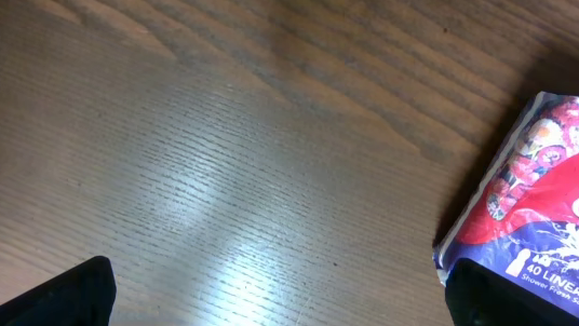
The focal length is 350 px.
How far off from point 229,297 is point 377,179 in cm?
13.4

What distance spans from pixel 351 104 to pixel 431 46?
0.180ft

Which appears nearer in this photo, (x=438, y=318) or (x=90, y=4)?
(x=90, y=4)

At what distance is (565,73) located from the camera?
0.206m

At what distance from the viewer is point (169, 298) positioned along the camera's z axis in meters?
0.253

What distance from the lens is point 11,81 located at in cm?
20.5

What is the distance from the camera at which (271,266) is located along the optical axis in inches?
9.62

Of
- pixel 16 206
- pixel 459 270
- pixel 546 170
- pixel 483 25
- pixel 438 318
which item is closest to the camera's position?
pixel 459 270

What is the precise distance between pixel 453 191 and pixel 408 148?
42mm

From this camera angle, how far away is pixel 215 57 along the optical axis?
202mm

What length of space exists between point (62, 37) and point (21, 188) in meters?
0.106

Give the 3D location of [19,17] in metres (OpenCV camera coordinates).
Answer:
(-0.157, -0.084, 0.194)

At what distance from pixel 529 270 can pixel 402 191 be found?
0.077 m

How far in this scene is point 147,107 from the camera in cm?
21.0

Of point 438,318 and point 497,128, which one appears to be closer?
point 497,128

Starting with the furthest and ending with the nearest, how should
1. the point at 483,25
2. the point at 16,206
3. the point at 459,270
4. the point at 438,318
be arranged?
1. the point at 438,318
2. the point at 16,206
3. the point at 483,25
4. the point at 459,270

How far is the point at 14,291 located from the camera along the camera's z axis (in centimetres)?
25.1

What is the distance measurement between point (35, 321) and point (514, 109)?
24.3 centimetres

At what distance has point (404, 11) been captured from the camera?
195 mm

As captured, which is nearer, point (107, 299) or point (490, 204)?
point (107, 299)

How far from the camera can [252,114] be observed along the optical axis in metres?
0.212

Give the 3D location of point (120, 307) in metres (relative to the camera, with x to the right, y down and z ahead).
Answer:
(-0.125, 0.106, 0.255)

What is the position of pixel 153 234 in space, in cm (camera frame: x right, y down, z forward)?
(-9.2, 4.9, 23.7)
